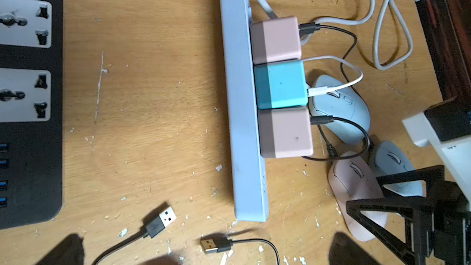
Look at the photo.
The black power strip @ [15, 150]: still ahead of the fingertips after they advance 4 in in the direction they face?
No
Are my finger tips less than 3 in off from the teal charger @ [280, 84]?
No
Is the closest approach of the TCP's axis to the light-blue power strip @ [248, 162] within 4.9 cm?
No
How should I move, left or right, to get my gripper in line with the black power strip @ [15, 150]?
Left
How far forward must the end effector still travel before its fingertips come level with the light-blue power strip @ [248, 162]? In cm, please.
11.3 cm
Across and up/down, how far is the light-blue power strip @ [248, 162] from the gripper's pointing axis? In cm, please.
4.2 cm right and 5.6 cm down
